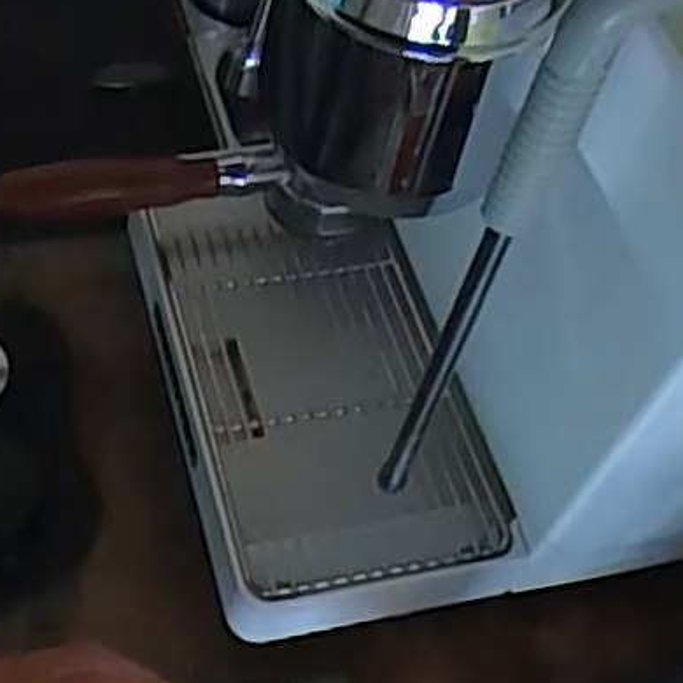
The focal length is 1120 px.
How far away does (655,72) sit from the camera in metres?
0.41

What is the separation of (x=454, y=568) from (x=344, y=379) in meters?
0.14

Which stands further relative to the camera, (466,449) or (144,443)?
(144,443)

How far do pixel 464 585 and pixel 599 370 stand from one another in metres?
0.13

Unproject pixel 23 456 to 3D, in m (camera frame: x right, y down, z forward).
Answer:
(-0.174, 0.063, 0.599)

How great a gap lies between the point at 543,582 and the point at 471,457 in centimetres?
7.4

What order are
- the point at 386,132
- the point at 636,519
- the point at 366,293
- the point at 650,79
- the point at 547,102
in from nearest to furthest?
the point at 547,102
the point at 650,79
the point at 386,132
the point at 636,519
the point at 366,293

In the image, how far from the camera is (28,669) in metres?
0.35

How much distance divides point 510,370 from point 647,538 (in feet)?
0.37

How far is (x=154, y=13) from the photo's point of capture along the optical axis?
96.5 cm

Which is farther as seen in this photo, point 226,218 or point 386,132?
point 226,218

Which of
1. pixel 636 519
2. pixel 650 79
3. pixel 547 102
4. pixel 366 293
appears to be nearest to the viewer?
pixel 547 102

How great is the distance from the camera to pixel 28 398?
25.54 inches

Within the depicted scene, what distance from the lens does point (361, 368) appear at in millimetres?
654

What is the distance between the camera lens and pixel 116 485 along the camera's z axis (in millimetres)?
645

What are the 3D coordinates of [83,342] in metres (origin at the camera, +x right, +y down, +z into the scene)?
(-0.160, 0.001, 0.682)

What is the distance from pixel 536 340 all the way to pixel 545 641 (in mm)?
184

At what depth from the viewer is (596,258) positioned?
48.7 centimetres

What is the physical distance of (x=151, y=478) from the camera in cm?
64.4

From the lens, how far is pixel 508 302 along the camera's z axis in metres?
0.52

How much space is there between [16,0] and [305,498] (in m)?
0.62

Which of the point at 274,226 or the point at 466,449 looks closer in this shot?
the point at 466,449

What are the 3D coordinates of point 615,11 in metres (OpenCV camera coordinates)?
(0.074, -0.090, 0.321)
